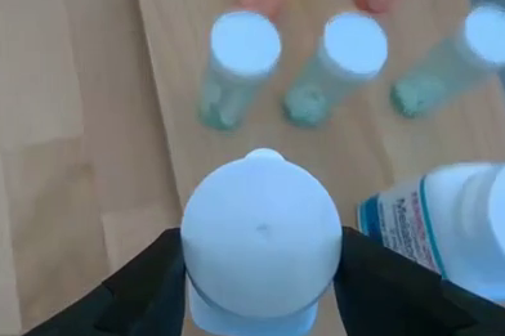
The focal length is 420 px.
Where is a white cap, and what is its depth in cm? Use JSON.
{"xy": [352, 52], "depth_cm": 15.7}
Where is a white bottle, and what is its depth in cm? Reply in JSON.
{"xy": [260, 231], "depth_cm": 10.1}
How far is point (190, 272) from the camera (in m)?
0.10
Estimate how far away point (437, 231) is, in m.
0.14
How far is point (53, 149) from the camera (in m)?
0.24
